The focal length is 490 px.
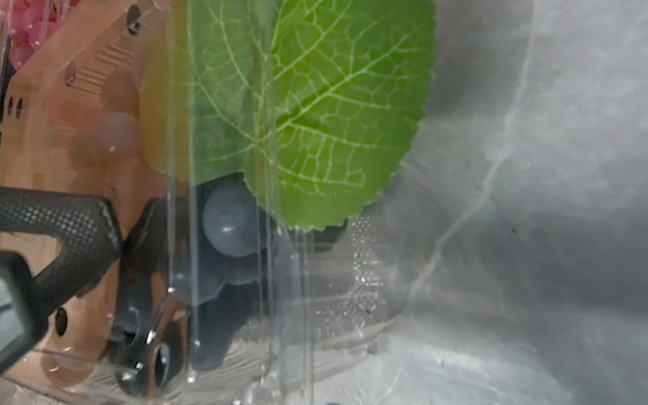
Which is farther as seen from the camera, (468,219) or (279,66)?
(468,219)

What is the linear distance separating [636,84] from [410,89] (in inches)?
1.96

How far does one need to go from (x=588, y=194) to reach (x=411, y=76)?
4.9 cm

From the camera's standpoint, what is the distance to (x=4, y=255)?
0.278ft

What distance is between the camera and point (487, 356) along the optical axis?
5.29 inches

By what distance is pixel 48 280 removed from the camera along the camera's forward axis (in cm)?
12.4

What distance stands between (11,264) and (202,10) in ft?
0.198

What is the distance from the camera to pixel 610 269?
0.116 m

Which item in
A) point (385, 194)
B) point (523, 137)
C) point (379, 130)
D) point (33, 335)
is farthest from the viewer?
point (385, 194)

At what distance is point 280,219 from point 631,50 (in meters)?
0.086

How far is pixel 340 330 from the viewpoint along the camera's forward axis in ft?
0.528

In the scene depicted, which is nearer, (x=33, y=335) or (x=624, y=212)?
(x=33, y=335)

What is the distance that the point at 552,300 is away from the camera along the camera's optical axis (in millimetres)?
124

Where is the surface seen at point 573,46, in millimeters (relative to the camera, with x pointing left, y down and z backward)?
(-60, -36, -123)

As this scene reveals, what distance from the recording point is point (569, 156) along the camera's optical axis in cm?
12.3

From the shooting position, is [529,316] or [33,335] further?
[529,316]

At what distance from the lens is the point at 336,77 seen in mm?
107

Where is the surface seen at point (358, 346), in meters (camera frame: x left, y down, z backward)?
(-0.010, 0.041, -0.161)

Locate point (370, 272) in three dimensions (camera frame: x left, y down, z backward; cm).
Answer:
(-1.4, 2.0, -16.0)

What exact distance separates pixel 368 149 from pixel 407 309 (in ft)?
0.193

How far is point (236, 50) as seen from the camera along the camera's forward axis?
0.105 metres

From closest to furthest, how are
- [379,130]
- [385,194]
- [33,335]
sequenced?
1. [33,335]
2. [379,130]
3. [385,194]

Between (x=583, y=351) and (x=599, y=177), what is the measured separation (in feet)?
0.120
